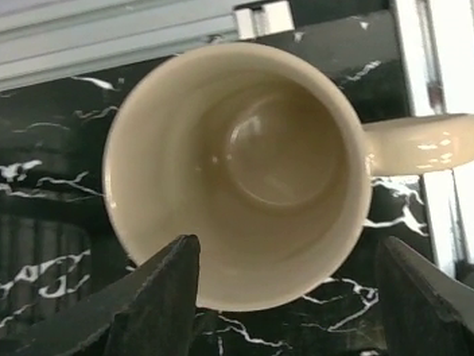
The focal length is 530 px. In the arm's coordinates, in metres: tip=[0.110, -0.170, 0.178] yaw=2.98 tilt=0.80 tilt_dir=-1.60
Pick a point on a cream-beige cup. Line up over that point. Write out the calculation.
Cream-beige cup: pixel (237, 149)
Spot straight below the gripper: (326, 195)
Offset right in the image ≈ -0.054 m
Offset up in the image ≈ 0.026 m
Image right, in the arm's axes = (cos(yaw), sin(yaw)) = (cos(2.98), sin(2.98)) = (-0.987, 0.161)
Image up, in the arm's axes = (-sin(yaw), cos(yaw)) = (-0.161, -0.987)
Move = offset right × image right + offset up × image up = -0.054 × (-0.987, 0.161) + 0.026 × (-0.161, -0.987) = (0.049, -0.034) m
Target = tip + move = (0.110, -0.170) + (0.049, -0.034) = (0.159, -0.204) m
Length of the move = √(0.049² + (-0.034)²) = 0.060 m
Lined up already (within 0.02 m)? 0.060 ≥ 0.02, so no
